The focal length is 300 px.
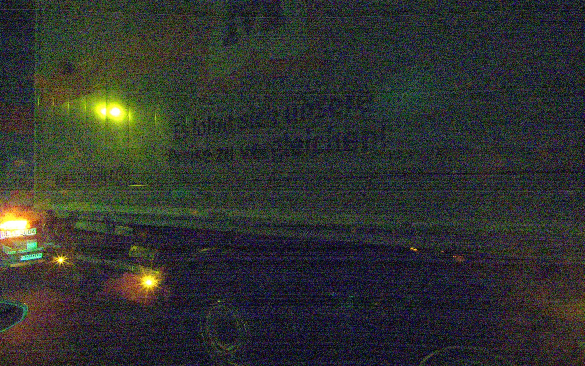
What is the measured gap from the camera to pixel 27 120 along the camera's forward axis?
12.4 feet

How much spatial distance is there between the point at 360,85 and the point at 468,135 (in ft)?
1.79

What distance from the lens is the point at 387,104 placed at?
139 cm

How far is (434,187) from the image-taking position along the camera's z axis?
1.34m

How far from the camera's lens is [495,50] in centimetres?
117

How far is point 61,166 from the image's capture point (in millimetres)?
3460

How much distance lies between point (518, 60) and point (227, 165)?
1692 mm

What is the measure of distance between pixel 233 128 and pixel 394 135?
108 centimetres

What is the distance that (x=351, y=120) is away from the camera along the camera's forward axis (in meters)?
1.54

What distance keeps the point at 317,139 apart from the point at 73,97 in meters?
3.19

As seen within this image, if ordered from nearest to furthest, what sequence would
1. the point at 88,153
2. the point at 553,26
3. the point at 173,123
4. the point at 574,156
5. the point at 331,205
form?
the point at 553,26 → the point at 574,156 → the point at 331,205 → the point at 173,123 → the point at 88,153

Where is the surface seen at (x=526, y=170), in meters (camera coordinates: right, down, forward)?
(0.87, -0.07, 1.12)

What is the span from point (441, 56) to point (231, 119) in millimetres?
1296

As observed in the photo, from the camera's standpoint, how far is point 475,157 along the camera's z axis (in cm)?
127

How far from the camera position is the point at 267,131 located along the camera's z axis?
1881 millimetres

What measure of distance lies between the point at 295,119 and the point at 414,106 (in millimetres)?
844

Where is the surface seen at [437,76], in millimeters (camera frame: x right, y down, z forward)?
(679, -506, 1406)

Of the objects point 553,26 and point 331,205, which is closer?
point 553,26

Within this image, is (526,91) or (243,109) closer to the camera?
(526,91)

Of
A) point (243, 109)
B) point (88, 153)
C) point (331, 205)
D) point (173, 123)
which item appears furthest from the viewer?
point (88, 153)

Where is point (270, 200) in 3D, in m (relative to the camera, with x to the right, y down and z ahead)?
(-0.14, 0.07, 1.84)

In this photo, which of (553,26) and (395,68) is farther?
(395,68)

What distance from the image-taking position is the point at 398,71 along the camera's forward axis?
1.51 metres
